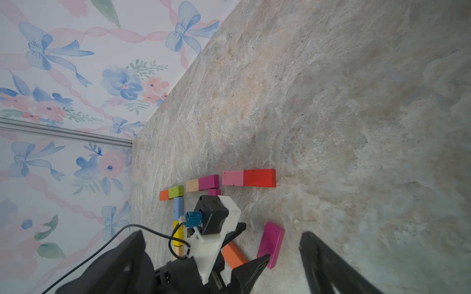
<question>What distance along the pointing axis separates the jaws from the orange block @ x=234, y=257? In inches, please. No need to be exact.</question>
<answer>Approximately 5 in</answer>
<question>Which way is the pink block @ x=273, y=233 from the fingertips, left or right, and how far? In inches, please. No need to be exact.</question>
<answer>Right 3 in</answer>
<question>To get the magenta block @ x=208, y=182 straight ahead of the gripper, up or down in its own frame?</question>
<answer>Down</answer>
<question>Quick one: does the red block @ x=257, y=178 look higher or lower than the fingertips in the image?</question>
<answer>Higher</answer>
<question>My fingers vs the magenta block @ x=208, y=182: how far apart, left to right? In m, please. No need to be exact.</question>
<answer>Left 0.04 m</answer>
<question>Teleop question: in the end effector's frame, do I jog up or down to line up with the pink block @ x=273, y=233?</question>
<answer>Down</answer>
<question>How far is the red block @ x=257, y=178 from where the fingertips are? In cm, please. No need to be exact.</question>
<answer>Approximately 22 cm</answer>
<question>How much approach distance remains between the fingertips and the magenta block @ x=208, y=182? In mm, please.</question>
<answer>Approximately 262 mm</answer>
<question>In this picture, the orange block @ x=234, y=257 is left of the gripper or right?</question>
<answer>Right</answer>
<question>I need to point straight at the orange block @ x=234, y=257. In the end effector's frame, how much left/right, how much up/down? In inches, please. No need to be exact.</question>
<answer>Right 1 in; down 9 in</answer>
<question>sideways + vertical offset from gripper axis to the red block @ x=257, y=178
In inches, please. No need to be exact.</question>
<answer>Right 2 in; down 4 in</answer>
